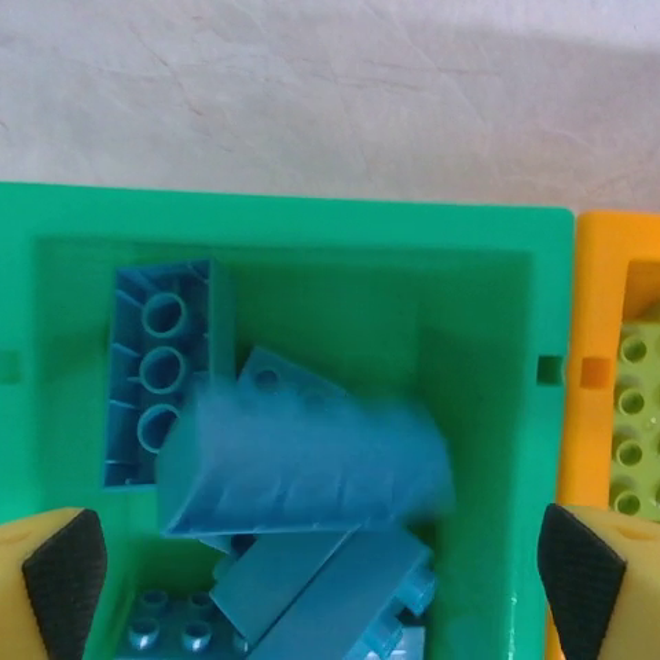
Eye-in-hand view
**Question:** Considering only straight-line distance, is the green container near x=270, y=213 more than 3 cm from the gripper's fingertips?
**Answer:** yes

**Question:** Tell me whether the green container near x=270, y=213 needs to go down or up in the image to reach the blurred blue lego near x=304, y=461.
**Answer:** down

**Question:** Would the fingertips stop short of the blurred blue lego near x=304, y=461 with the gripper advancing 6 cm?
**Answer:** no

